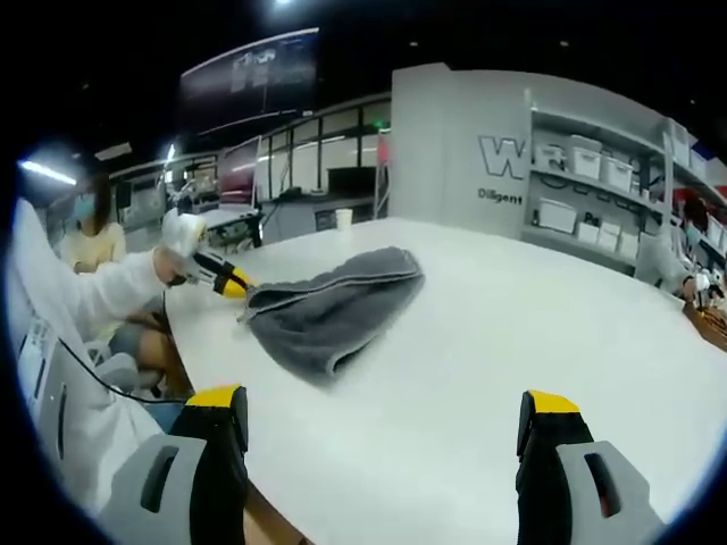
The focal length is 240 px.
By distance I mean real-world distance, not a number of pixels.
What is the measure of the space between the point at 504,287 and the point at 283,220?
249.3cm

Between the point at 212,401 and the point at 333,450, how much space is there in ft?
0.47

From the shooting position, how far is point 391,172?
2803 millimetres

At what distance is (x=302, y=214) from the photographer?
2.34 meters

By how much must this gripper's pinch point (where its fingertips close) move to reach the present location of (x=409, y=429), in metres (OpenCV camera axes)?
(0.020, 0.086, 0.070)

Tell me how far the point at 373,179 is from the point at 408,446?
10.322 ft

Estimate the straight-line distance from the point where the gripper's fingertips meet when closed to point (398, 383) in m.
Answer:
0.14

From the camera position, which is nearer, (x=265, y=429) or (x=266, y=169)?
(x=265, y=429)

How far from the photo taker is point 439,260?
0.66m

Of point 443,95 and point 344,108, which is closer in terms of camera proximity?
point 443,95

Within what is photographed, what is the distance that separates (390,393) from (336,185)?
360.6 centimetres

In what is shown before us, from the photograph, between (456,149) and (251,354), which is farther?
(456,149)

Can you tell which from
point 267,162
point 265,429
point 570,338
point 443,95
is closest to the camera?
point 265,429

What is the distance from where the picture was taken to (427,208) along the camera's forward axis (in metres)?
2.81

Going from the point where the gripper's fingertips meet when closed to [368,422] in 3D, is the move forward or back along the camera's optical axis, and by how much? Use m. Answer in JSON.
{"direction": "forward", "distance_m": 0.078}

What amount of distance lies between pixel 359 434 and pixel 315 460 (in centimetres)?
5.0

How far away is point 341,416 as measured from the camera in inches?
8.32

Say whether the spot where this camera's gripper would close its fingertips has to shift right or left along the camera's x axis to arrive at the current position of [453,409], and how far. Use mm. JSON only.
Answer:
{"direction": "right", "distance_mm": 69}

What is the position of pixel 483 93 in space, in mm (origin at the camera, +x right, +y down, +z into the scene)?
(1227, -2178, 1928)

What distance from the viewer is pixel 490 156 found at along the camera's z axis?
2222mm

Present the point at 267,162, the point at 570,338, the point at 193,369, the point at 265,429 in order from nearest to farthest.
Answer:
the point at 265,429
the point at 193,369
the point at 570,338
the point at 267,162

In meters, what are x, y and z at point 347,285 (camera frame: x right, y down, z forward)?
(-0.055, 0.006, 0.443)

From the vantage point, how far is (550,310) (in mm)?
402

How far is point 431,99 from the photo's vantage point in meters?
2.24

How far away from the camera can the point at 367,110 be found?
3222 mm

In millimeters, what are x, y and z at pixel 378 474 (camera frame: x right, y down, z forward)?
(2, 160, 154)

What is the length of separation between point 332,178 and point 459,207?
2.02m
